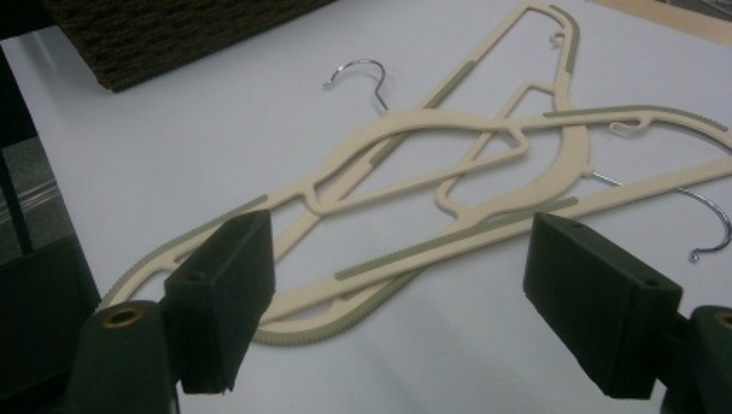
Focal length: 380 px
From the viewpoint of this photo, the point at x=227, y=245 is 81 mm away.
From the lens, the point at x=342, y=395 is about 174 mm away.
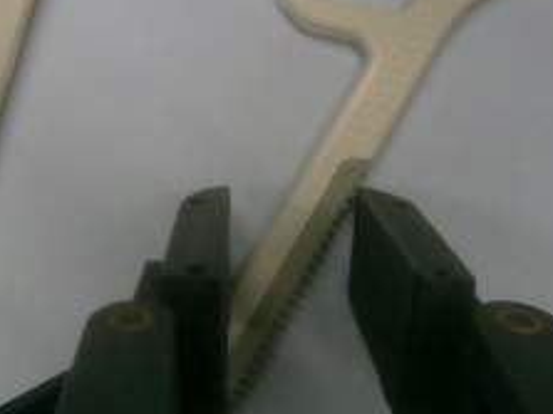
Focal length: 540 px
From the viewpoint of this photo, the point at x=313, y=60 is 111 mm away.
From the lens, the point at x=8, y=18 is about 110 mm away.
